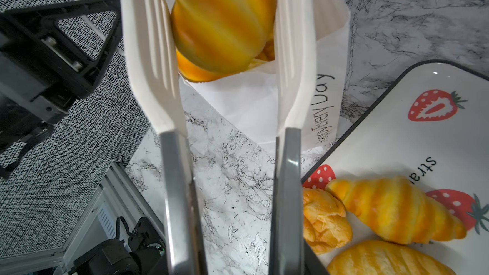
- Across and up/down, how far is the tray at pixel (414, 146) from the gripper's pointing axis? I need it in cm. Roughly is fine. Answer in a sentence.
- It's 25 cm right and 6 cm down in the gripper's frame.
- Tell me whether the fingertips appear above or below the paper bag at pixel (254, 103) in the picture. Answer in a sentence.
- In the picture, the fingertips are below the paper bag at pixel (254, 103).
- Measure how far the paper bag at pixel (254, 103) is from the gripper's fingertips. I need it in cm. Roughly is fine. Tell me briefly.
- roughly 10 cm
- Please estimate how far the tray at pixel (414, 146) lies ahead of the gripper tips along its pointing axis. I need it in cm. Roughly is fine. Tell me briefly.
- 18 cm forward.
